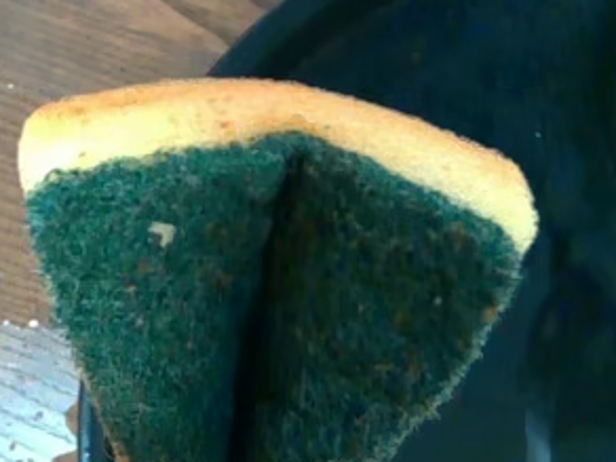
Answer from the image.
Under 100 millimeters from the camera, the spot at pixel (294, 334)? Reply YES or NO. YES
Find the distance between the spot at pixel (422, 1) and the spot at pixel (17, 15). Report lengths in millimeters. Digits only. 142
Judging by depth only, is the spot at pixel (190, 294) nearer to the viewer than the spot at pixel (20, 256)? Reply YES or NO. YES
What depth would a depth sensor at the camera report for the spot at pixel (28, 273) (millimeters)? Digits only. 220
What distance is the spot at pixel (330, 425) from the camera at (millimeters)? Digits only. 70
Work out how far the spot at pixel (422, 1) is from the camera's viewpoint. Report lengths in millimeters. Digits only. 251
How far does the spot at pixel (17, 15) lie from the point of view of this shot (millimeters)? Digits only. 230
